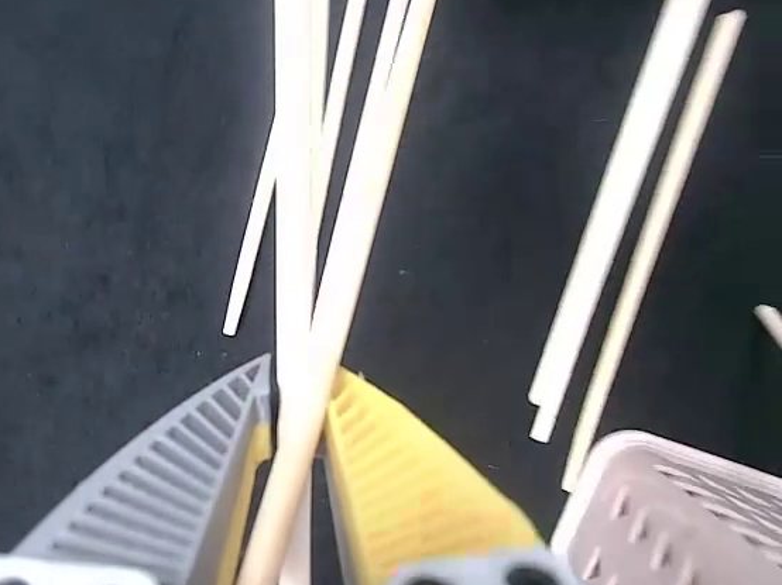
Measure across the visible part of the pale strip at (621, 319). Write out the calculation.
True span ≈ 19.6 cm
Opposite edges: (562, 486), (733, 11)
Span in pixels = √((733 - 562)² + (486 - 11)²) = 505 px
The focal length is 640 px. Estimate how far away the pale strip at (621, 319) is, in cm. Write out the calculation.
Depth = focal length × true span / span in pixels = 640 × 19.6 / 505 = 24.8 cm
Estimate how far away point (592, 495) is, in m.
0.266
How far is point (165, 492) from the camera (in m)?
0.096
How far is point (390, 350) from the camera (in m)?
0.260
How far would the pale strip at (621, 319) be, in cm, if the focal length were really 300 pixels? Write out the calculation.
Depth = focal length × true span / span in pixels = 300 × 19.6 / 505 = 11.6 cm
